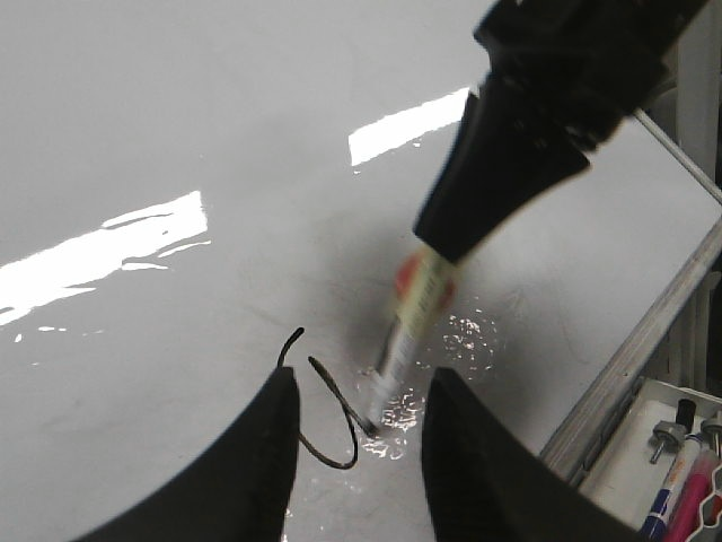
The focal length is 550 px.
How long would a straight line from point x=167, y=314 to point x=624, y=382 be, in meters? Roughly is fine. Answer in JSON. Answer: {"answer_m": 0.29}
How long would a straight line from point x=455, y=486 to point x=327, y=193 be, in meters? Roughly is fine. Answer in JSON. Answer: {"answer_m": 0.28}
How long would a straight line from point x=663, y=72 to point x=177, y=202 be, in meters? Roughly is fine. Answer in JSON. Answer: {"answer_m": 0.23}
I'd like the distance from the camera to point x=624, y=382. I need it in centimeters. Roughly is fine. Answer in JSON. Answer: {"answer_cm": 37}
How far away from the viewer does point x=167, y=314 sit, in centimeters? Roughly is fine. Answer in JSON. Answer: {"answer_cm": 26}
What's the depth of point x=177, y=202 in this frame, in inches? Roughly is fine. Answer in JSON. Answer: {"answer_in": 12}
